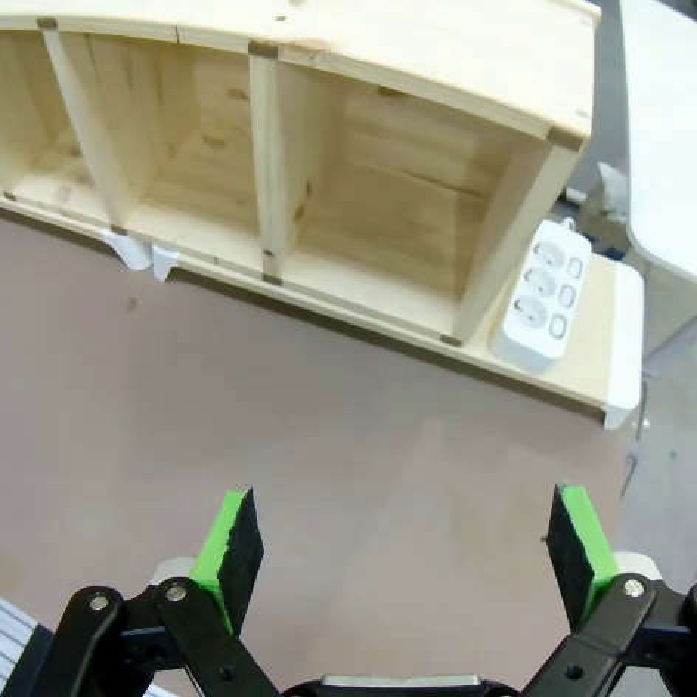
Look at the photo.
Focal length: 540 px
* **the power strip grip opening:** 7 cm
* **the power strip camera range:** 54 cm
